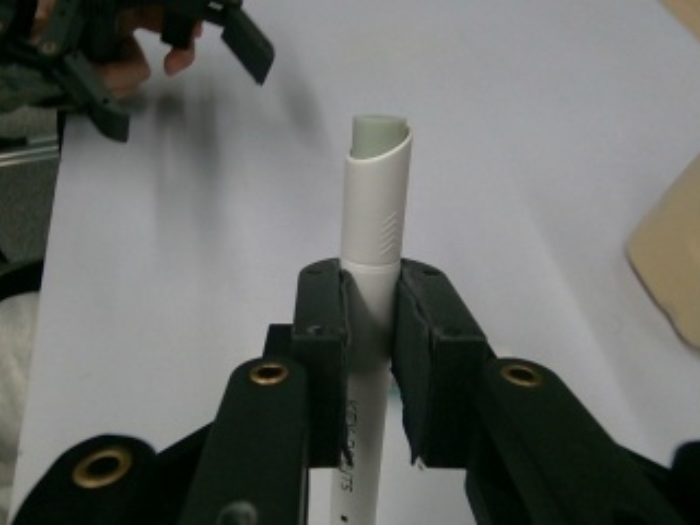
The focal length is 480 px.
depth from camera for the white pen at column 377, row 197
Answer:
3.3 inches
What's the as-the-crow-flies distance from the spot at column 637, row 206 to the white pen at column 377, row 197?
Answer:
11.2 inches
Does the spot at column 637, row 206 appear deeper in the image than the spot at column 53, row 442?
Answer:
yes
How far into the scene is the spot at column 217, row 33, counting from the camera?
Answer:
16.2 inches
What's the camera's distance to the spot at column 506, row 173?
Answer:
12.7 inches
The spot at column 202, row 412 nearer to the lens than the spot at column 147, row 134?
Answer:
yes
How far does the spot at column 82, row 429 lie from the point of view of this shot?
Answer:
9.1 inches
